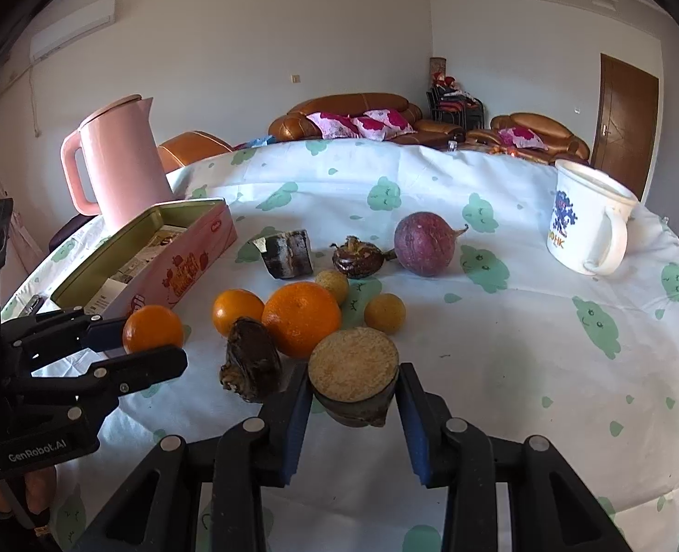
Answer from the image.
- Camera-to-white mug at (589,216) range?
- Roughly 177 mm.
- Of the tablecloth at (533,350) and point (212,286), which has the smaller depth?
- The tablecloth at (533,350).
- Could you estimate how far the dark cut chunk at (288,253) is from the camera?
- Roughly 217 mm.
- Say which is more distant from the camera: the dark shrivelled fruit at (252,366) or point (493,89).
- Point (493,89).
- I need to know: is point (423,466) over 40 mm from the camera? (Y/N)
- Y.
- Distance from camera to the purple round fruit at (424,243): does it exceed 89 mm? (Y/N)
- Y.
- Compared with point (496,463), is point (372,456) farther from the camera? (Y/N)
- Y.
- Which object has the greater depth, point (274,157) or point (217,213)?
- Point (274,157).
